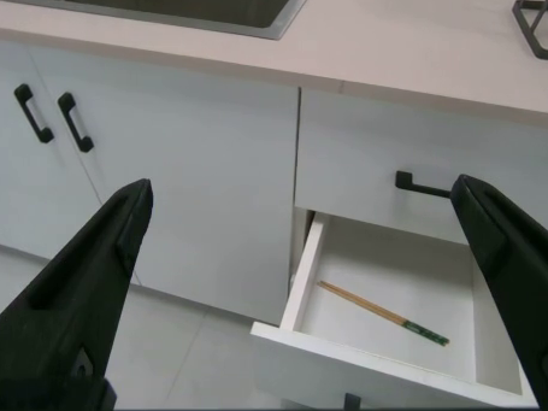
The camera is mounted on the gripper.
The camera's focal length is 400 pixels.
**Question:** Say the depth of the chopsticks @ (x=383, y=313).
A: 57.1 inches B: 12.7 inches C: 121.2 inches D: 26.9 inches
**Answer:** D

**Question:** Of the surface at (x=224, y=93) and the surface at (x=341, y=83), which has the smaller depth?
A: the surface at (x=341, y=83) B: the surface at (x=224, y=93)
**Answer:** A

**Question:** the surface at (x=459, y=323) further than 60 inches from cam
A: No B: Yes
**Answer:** A

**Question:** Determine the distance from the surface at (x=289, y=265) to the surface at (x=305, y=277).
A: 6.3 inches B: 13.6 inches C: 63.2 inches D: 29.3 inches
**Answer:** A

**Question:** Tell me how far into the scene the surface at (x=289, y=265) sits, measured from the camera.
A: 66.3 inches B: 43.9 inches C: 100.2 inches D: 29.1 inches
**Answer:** D

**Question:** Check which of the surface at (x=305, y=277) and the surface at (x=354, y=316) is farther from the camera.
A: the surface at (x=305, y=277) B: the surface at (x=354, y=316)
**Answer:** B

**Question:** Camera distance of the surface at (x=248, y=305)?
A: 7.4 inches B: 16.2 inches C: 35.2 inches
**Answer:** C

